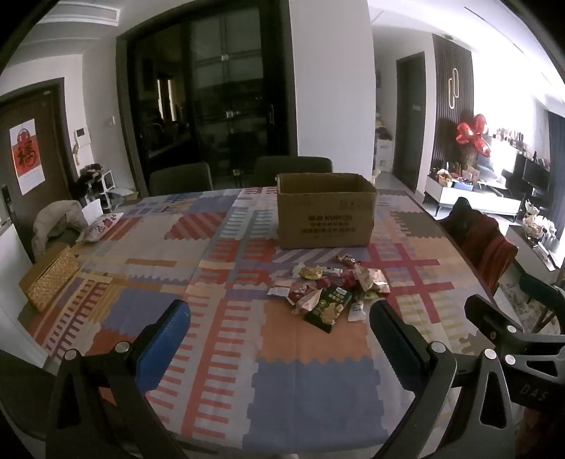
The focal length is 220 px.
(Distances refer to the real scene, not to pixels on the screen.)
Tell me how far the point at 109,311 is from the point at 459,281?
0.849 meters

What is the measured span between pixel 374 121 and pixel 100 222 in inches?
70.63

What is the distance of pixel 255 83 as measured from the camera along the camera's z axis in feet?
4.375

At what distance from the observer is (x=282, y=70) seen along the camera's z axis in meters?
1.241

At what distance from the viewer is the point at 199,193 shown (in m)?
0.931

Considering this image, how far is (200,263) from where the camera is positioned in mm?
518

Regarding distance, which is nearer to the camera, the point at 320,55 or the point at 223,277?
the point at 223,277

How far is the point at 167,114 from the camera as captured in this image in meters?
1.598

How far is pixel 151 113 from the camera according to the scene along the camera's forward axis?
1592 millimetres

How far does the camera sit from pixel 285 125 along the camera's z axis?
1504mm

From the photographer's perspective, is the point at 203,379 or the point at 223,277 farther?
the point at 223,277

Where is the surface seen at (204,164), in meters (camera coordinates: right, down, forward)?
(-0.376, -0.382, 0.998)

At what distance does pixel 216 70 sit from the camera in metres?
1.264

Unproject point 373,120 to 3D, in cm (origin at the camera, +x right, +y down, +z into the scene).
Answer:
(69.9, -89.8, 134.6)

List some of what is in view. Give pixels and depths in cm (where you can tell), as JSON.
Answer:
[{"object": "woven basket", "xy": [47, 281]}, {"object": "dark green bag", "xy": [328, 306], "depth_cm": 36.8}, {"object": "open brown cardboard box", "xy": [325, 209], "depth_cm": 47.3}, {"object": "small cushion", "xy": [102, 226], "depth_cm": 66.6}]

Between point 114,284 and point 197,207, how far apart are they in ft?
1.471

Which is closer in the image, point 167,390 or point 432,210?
point 167,390

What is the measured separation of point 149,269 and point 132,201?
0.708 meters
